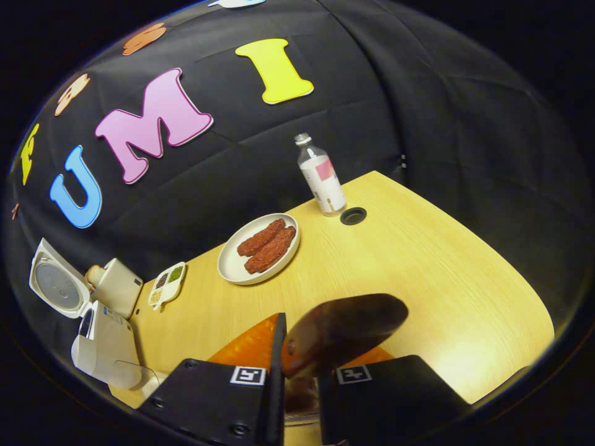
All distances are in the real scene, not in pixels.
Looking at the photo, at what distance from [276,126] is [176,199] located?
1.287ft

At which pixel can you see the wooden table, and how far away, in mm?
[445,279], 189 mm

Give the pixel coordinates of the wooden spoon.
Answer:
(343,331)

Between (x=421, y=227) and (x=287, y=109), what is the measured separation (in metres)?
0.499

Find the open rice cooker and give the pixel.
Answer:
(105, 347)

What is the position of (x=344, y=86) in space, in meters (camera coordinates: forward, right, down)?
(0.486, 0.152, -0.505)

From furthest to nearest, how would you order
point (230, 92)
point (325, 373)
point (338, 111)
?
point (338, 111) > point (230, 92) > point (325, 373)

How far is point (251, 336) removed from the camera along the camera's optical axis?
0.320 feet

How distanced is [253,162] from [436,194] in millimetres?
672

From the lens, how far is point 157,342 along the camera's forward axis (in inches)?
11.37

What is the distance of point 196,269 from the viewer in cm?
48.1

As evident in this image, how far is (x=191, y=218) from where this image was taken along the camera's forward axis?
0.574 meters

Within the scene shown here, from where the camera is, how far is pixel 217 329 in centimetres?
27.9

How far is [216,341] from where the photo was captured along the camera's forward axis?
0.849 feet

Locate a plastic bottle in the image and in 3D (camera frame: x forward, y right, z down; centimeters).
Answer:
(322, 176), at (35.8, 4.6, -9.7)

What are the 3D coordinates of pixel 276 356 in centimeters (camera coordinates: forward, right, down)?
(7.9, -1.1, 7.7)

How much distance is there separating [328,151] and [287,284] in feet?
1.572

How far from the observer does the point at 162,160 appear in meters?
0.461

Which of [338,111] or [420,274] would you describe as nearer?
[420,274]

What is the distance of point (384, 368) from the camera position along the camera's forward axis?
0.191 ft

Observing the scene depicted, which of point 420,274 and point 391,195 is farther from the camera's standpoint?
point 391,195
